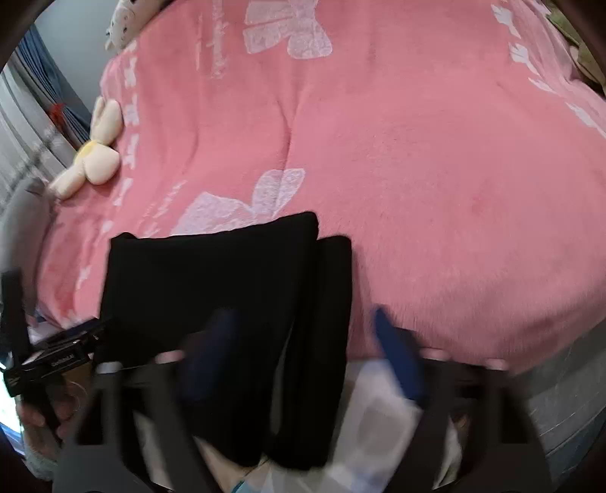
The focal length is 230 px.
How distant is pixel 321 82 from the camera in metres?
0.376

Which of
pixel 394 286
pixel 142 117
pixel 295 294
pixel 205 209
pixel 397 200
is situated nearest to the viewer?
pixel 295 294

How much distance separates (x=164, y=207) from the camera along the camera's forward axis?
0.363 m

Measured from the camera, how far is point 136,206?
45.3cm

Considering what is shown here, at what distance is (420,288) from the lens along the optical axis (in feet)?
0.484

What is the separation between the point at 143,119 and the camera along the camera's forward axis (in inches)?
20.41

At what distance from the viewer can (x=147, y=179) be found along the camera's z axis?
1.636 feet

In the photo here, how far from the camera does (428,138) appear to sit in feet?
0.672

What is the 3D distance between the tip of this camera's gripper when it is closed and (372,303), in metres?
0.060

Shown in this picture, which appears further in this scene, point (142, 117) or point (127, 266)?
point (142, 117)

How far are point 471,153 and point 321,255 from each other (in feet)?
0.610

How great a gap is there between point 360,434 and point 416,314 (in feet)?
0.289

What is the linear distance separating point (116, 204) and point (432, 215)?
80.2cm

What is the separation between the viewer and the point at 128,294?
17.8cm

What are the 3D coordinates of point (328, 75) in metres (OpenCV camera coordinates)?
(0.058, -0.351, 0.370)

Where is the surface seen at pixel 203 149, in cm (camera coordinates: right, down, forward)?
(-20.7, -21.7, 43.9)

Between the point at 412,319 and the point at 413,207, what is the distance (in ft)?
0.306

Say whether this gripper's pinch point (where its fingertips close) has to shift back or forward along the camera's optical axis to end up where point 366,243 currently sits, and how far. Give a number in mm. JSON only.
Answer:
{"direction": "forward", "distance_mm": 57}

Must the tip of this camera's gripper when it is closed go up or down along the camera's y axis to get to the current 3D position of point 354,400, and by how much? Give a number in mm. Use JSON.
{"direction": "down", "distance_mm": 55}

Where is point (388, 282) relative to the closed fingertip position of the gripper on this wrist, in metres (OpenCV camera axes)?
(0.064, -0.012, 0.033)

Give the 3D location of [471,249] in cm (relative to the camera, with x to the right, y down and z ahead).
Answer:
(12.5, 0.0, 13.5)

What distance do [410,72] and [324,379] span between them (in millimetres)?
465

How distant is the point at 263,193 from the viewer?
284mm

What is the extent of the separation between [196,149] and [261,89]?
197 millimetres

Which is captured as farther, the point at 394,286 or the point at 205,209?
the point at 205,209

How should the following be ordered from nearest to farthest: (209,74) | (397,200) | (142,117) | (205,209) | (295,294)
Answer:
1. (295,294)
2. (397,200)
3. (205,209)
4. (209,74)
5. (142,117)

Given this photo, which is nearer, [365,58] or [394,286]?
[394,286]
